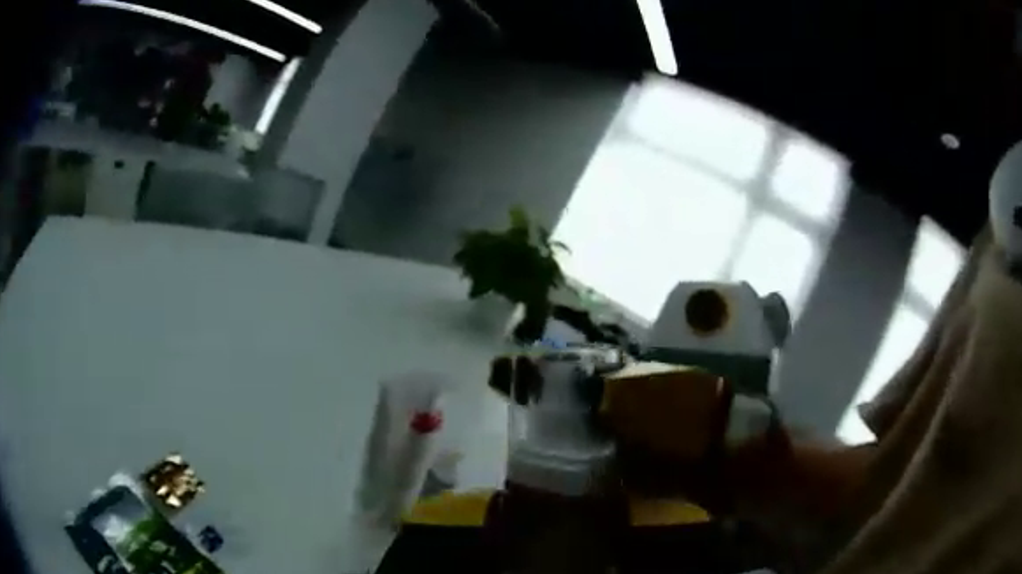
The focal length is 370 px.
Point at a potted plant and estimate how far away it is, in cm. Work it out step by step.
Position in the image: (512, 263)
Opposite edges: (471, 230), (549, 299)
Apparent size = sqrt((549 - 471)^2 + (299 - 230)^2) = 104 px
Actual size: about 32.5 cm
Depth = focal length * actual size / apparent size = 370 * 32.5 / 104 = 115.6 cm
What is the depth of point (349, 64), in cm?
183.7
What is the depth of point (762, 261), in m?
2.002
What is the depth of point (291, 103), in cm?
181.4
